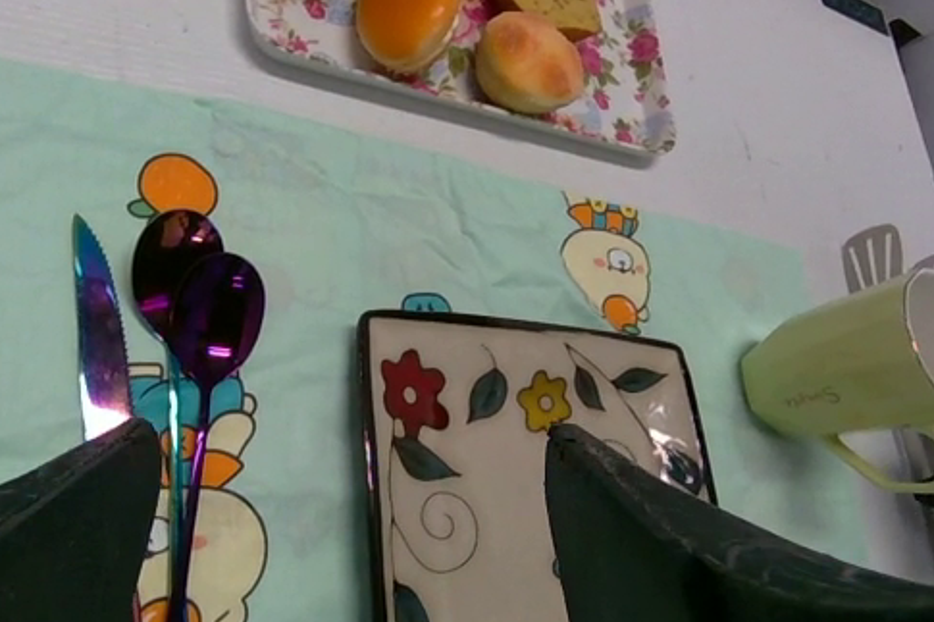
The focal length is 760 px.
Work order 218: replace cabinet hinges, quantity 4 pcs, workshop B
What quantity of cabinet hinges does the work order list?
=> 4 pcs
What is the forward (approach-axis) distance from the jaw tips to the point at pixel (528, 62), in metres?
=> 0.30 meters
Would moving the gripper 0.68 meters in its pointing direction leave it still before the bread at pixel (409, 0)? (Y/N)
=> N
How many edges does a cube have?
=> A cube has 12 edges.
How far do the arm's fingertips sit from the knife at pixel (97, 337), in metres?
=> 0.19 meters
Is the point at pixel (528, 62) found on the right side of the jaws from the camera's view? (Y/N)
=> Y
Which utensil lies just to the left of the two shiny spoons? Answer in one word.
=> Knife
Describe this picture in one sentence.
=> A dark gripper reaches over a table with a mint-green cartoon cloth, a flower-patterned square plate, shiny cutlery, a pale green mug and a floral tray of baked goods.
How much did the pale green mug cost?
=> The photo doesn't show what the mug cost, so I can't tell.
